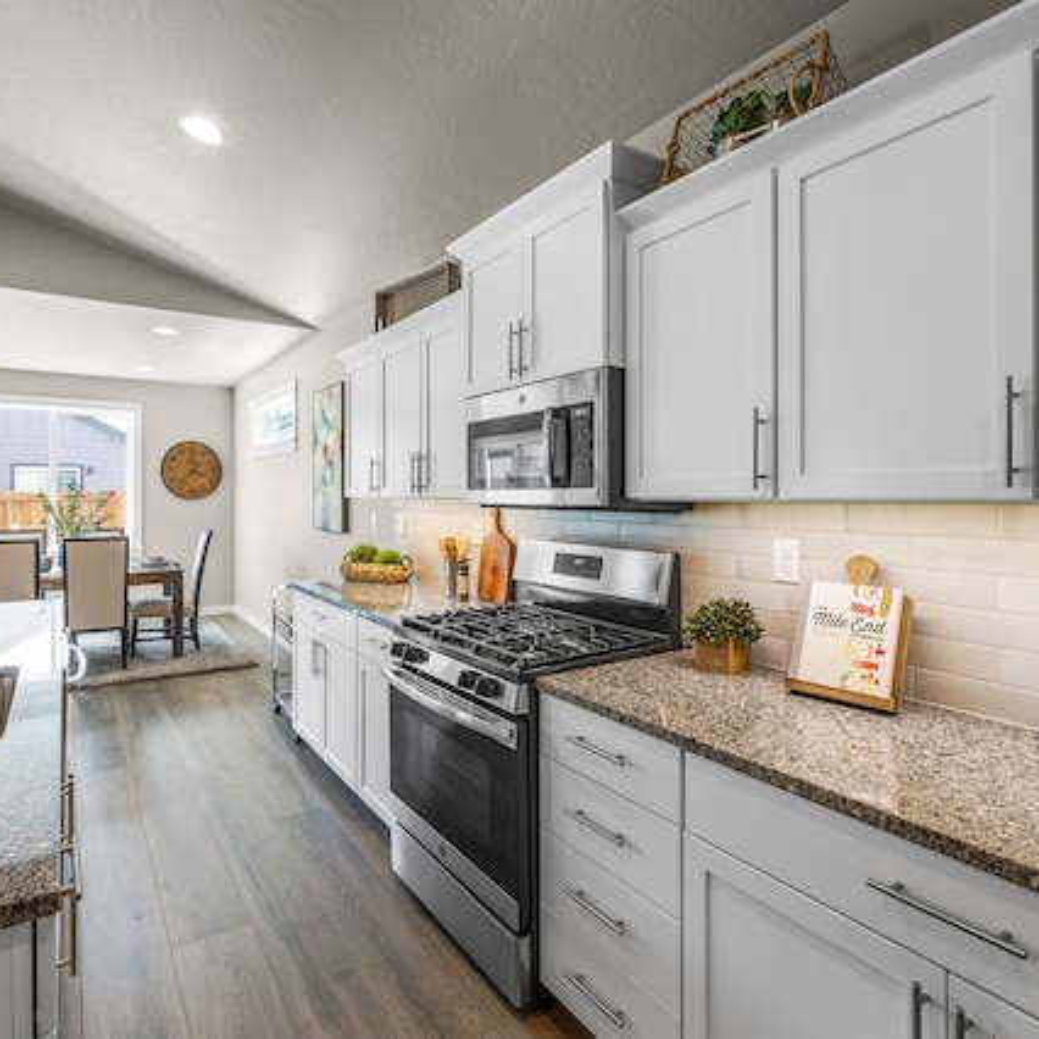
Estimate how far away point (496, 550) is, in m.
2.863
